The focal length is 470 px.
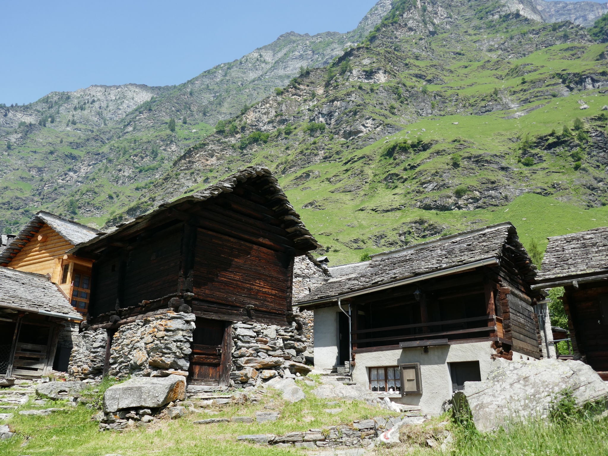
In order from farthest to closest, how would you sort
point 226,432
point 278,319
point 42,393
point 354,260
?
1. point 354,260
2. point 278,319
3. point 42,393
4. point 226,432

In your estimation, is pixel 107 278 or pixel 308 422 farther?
pixel 107 278

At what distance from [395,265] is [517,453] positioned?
15.3m

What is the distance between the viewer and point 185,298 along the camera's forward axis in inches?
691

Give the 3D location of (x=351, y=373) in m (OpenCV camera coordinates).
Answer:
(2.21, 6.74, 21.47)

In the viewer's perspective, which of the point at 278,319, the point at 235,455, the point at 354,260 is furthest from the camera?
the point at 354,260

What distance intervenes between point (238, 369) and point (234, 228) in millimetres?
5890

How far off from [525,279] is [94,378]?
2094cm

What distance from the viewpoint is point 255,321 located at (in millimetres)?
20188

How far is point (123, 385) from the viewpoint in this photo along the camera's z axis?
1465cm

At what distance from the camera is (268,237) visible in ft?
71.7

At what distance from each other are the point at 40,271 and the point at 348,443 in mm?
23792

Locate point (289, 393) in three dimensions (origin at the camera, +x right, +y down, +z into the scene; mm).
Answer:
(-538, 5929, 16688)

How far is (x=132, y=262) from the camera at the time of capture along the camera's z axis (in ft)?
69.2

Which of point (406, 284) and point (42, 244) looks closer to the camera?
point (406, 284)

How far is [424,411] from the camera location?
18250 mm

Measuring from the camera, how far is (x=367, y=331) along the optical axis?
21359 millimetres

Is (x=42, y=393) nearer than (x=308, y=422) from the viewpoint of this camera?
No

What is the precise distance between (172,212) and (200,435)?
8404 mm

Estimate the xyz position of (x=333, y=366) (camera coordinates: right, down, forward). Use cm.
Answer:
(151, 701, 2348)

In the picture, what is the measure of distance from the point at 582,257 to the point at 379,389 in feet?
32.4

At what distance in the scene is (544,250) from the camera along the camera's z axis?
58.6m

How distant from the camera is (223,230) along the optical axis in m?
19.7
